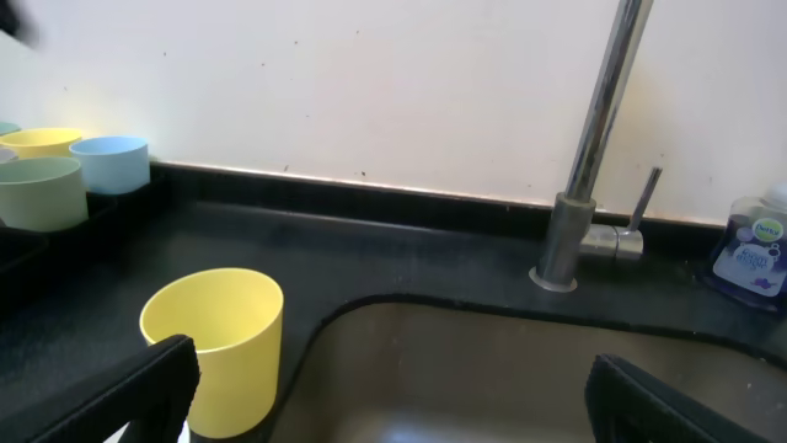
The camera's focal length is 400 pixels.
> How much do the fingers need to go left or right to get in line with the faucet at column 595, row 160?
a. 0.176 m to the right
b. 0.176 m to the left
a
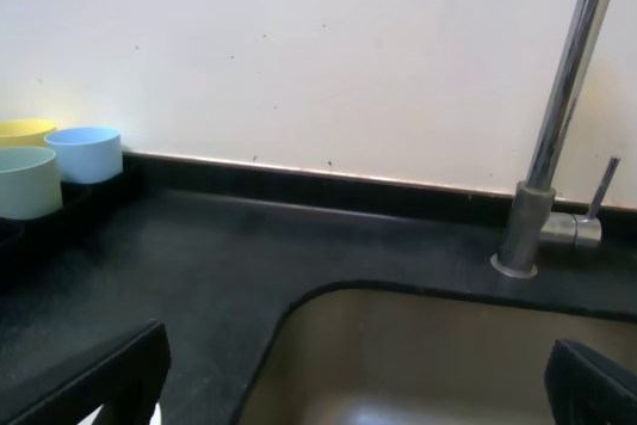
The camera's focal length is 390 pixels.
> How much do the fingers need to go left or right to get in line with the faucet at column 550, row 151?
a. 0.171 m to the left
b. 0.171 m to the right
b
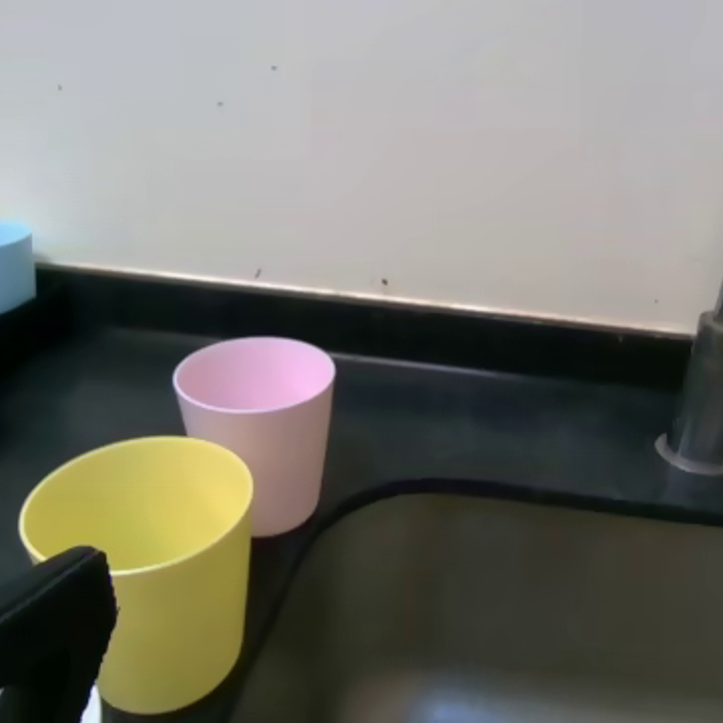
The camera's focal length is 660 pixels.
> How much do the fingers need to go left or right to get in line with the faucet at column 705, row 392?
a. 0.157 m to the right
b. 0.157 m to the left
a
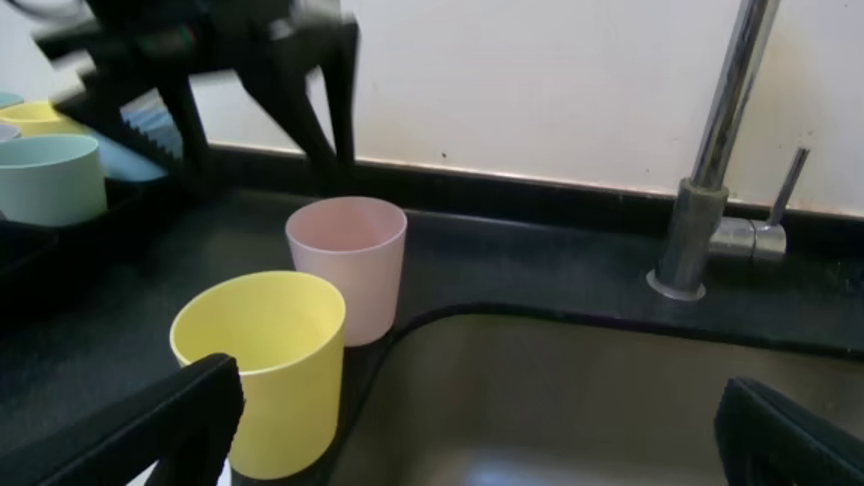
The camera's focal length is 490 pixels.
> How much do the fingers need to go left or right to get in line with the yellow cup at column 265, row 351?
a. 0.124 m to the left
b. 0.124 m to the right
a
